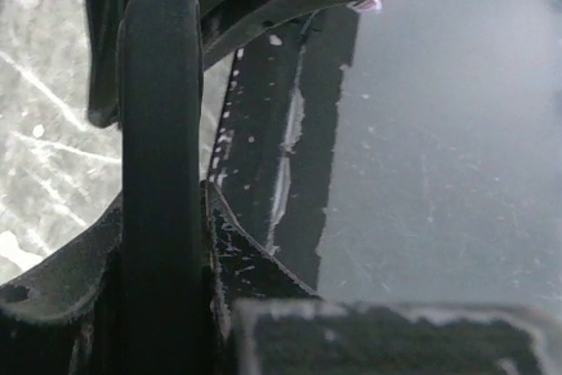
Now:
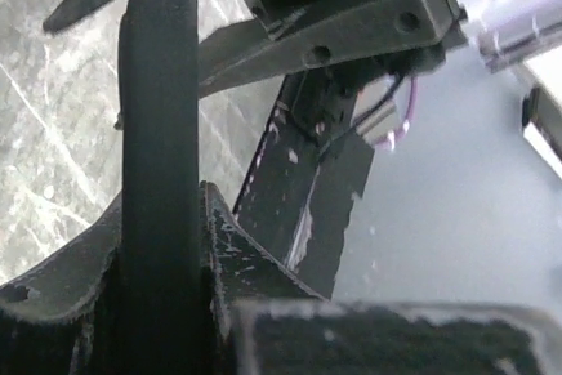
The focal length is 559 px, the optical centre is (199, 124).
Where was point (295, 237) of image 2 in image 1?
[289, 121]
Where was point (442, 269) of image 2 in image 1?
[442, 119]
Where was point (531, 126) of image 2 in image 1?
out of view
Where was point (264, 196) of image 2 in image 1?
[251, 90]
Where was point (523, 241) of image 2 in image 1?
[525, 73]
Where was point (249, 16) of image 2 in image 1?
out of view
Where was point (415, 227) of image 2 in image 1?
[410, 83]
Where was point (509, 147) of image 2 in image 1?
out of view
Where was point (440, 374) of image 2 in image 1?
on the gripper
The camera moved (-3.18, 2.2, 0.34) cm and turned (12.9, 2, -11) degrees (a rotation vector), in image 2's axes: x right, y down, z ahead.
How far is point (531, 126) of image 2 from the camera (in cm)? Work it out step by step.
Same point in image 1: out of view, so can't triangulate
Depth by eye ≈ 78.6 cm
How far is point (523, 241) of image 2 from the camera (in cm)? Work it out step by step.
Same point in image 1: (525, 73)
Lens distortion: small
Without the rotation = (525, 73) rotated by (-12.9, -2, 11) degrees = (496, 260)
Shift in x = 496 - 523 = -27 px
Pixels from centre = 496 - 199 = 297 px
Depth = (focal length × move right - pixels from centre × move ahead) / shift = (559 × (-3.18) - 297 × 0.34) / (-27) = (-1777.62 - 100.98) / (-27) = -1878.6 / (-27) = 69.6 cm
